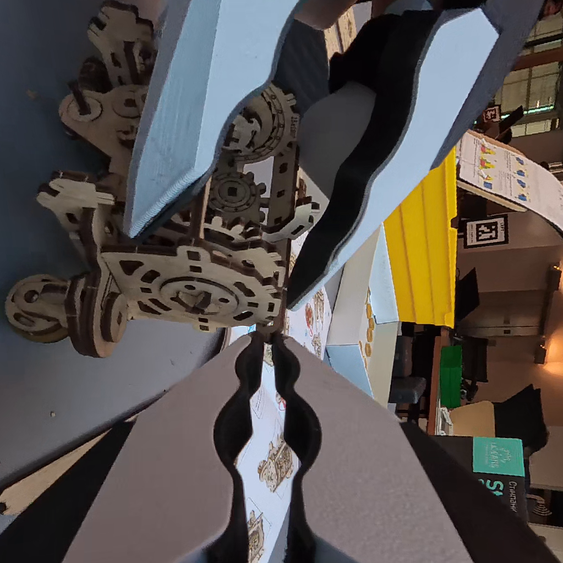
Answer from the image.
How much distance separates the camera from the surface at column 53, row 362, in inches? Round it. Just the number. 6
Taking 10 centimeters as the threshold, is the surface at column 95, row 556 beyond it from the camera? No
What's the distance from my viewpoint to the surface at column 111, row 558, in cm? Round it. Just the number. 6
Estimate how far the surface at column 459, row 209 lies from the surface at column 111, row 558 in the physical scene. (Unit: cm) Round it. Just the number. 444
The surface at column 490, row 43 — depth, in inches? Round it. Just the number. 6
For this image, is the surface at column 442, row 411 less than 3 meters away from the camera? Yes
